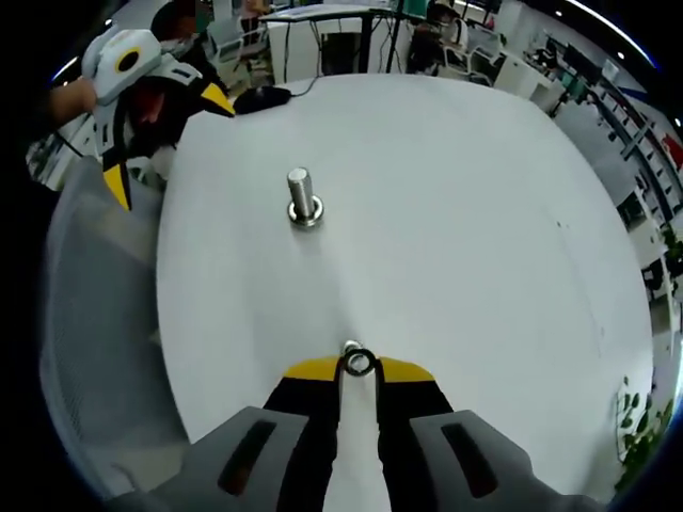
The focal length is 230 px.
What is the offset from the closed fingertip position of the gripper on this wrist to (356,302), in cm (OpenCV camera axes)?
(0.3, -2.5, 7.6)

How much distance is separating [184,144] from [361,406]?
480 mm

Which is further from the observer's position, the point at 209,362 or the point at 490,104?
the point at 490,104

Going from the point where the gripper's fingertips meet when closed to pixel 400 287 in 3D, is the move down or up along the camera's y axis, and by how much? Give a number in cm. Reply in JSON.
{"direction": "up", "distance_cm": 3.7}

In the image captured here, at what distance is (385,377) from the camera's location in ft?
0.283

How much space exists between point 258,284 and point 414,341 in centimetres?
15.5

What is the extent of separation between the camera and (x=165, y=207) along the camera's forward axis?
238mm

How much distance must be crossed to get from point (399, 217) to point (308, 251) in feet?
0.338

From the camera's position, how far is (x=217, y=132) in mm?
298

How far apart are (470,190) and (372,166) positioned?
0.134 meters

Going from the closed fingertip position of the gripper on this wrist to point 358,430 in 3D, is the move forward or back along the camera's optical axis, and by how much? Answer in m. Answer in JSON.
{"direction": "forward", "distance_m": 0.032}

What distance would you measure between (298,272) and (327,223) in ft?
0.195

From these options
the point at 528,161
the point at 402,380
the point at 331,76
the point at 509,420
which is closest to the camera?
the point at 402,380

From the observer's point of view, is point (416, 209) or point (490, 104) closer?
point (416, 209)

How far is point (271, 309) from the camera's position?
19.6cm

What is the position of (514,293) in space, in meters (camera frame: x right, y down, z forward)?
(0.192, 0.038, 0.209)

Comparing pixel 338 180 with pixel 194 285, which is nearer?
pixel 194 285

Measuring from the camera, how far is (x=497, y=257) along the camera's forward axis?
8.87 inches

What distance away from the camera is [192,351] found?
17.5cm

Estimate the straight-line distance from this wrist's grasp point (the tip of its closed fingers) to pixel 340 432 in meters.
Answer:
0.094

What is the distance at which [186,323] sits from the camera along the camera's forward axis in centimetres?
18.5

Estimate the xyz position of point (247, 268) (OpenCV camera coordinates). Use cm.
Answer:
(-10.2, 0.7, 21.0)

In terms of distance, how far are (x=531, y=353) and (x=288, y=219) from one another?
319 millimetres

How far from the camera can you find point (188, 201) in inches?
9.52

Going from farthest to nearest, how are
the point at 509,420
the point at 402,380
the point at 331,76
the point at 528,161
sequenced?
the point at 331,76 → the point at 528,161 → the point at 509,420 → the point at 402,380

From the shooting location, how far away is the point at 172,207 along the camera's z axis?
23.8 centimetres

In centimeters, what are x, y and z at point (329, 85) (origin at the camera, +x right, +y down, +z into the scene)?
(-4.0, -35.6, 35.7)
